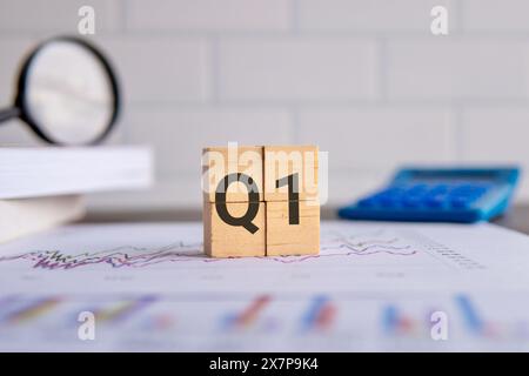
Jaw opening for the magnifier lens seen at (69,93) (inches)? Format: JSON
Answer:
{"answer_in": 2.5}
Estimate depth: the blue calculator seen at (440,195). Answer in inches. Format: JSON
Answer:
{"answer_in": 29.6}
